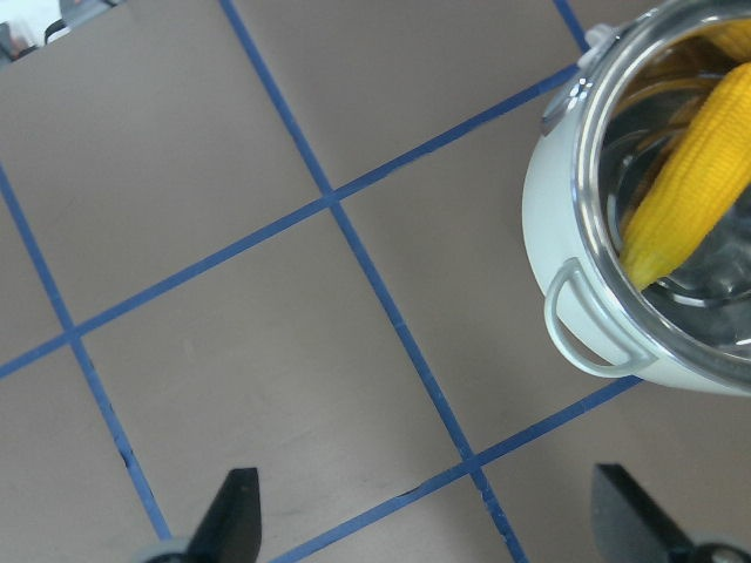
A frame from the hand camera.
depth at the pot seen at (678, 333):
292 millimeters.
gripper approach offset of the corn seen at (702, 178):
191 millimeters.
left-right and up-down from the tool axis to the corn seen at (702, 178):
Right: 191 millimeters / up: 104 millimeters.
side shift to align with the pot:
Right: 149 millimeters.
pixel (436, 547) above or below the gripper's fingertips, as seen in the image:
Below.
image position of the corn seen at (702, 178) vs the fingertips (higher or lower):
Higher.
